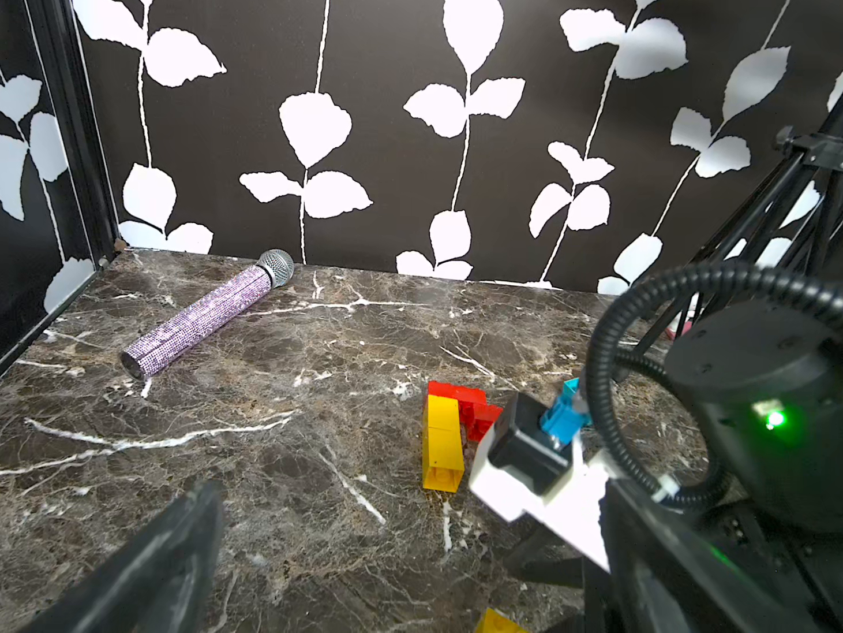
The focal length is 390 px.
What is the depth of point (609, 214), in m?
0.68
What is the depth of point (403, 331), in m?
0.53
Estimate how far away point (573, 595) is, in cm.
30.4
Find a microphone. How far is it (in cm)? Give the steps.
Location: (209, 313)
Endpoints: (126, 370), (291, 257)
Apparent size = sqrt((291 - 126)^2 + (370 - 257)^2) = 200 px
Real size ≈ 22.6 cm
Distance = focal length * real size / apparent size = 390 * 22.6 / 200 = 44.1 cm
